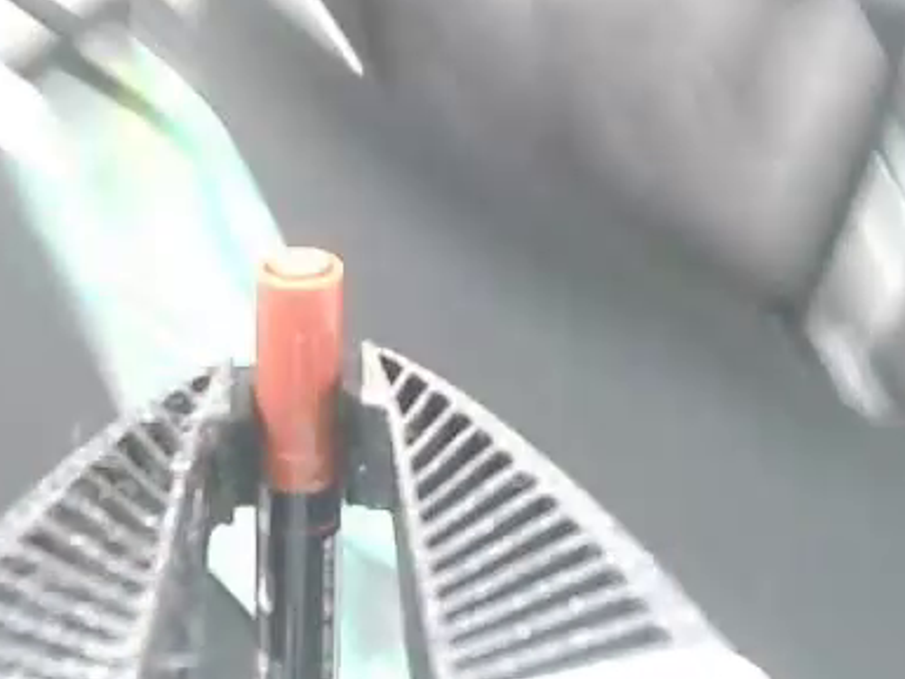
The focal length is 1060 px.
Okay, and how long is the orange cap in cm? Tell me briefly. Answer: 2.9 cm, roughly.
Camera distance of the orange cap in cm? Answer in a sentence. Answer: I'd say 12.4 cm.
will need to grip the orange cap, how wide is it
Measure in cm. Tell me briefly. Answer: Around 1.0 cm across.
